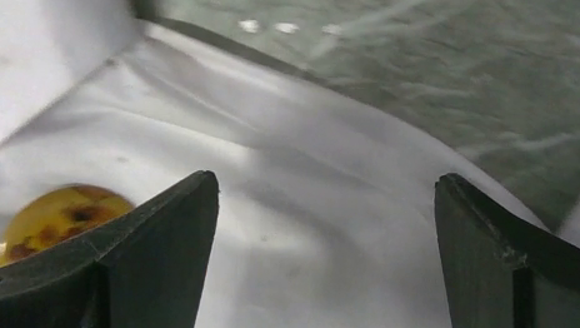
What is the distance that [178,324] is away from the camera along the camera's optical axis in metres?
0.12

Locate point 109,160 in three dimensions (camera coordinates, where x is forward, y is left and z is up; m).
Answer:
(0.176, 0.056, 0.001)

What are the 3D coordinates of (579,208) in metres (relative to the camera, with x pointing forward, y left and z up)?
(0.139, -0.078, -0.012)

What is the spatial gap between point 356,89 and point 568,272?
84mm

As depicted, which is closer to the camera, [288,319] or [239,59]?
[239,59]

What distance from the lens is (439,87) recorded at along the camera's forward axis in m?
0.14

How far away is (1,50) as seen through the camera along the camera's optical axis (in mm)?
156

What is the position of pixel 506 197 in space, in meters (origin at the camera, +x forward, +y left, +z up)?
(0.145, -0.060, -0.009)

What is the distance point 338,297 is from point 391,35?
8.1 centimetres

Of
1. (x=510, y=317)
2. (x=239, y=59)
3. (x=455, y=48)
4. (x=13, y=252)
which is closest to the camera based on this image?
(x=510, y=317)

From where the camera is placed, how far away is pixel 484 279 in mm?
95

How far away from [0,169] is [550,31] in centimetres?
17.0

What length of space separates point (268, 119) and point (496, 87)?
0.208ft

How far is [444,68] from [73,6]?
9.9 cm

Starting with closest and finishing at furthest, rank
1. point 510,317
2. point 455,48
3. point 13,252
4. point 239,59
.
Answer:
point 510,317 < point 455,48 < point 239,59 < point 13,252

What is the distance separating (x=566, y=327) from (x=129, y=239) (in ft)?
0.23

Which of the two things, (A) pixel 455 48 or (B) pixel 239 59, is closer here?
(A) pixel 455 48

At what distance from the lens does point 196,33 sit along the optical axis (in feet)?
0.52

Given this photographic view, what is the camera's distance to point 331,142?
6.06 inches

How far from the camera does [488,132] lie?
14.0cm

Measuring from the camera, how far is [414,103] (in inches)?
5.66

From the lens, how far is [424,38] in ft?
0.45

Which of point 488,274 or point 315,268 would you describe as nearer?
point 488,274
